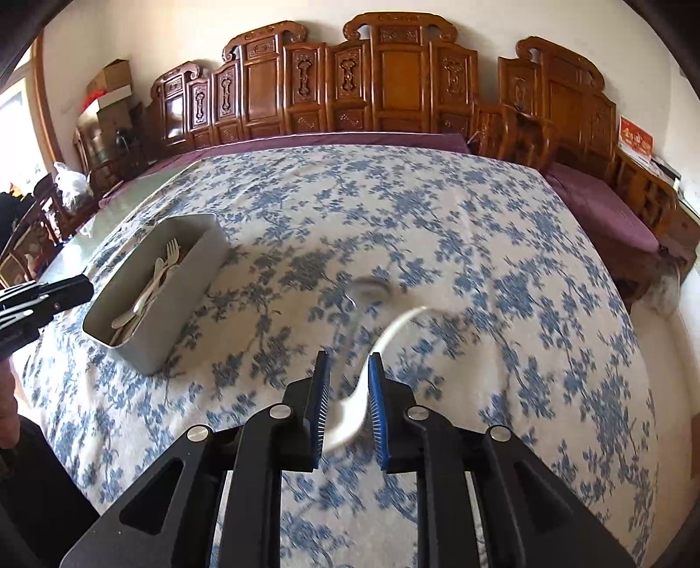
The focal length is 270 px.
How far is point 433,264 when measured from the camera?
0.289 meters

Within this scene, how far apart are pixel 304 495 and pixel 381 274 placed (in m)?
0.221

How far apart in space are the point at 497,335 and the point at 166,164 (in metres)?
1.816

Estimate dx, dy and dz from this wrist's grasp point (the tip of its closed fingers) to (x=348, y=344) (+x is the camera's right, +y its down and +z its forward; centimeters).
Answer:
(-0.1, 0.6, 10.0)

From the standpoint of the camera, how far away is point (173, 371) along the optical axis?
217 millimetres

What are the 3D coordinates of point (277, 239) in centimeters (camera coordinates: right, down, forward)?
(-9.3, -7.3, 34.2)

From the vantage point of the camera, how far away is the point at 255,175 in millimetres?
510

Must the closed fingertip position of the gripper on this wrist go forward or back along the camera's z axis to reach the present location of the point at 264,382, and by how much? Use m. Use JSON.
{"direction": "forward", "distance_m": 0.080}

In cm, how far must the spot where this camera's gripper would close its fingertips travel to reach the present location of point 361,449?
8.4

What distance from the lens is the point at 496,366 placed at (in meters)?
0.201

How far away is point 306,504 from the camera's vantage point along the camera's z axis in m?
0.142

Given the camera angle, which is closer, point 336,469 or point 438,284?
point 336,469

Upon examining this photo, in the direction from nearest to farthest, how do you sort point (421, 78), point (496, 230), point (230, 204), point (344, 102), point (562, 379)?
point (562, 379)
point (496, 230)
point (230, 204)
point (421, 78)
point (344, 102)

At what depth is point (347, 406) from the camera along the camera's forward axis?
19.2 centimetres

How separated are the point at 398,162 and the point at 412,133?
73.4 cm

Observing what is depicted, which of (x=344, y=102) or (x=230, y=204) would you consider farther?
(x=344, y=102)

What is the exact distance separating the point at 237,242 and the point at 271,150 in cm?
42.5

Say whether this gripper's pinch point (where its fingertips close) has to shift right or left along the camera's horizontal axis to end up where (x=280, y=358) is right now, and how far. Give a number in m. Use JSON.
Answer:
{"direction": "left", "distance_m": 0.060}

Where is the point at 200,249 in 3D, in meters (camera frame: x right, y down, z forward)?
(-0.166, -0.051, 0.267)

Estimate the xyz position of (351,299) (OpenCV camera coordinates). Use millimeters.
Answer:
(3, 5, 263)

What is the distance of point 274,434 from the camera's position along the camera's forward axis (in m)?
0.067

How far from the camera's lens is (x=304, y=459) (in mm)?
63

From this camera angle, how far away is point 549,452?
0.462ft

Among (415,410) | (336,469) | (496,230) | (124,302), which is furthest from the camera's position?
(496,230)

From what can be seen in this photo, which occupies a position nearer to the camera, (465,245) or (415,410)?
(415,410)

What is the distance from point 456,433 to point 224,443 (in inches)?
2.75

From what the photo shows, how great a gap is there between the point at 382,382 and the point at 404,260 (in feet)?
0.707
